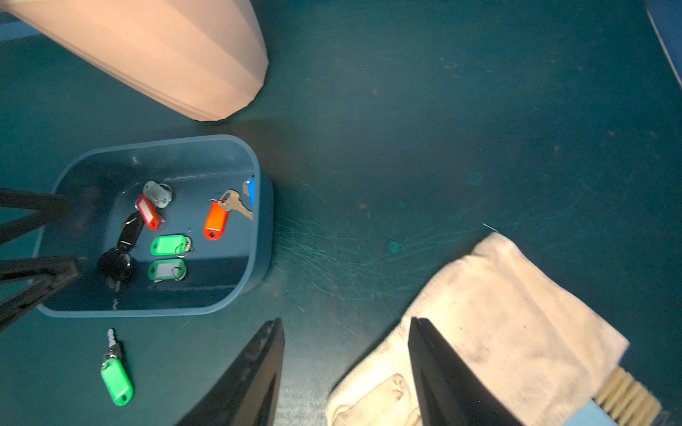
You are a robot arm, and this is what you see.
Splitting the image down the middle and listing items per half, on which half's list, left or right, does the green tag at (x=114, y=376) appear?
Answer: Left
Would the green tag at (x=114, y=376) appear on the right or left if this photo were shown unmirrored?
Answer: Left
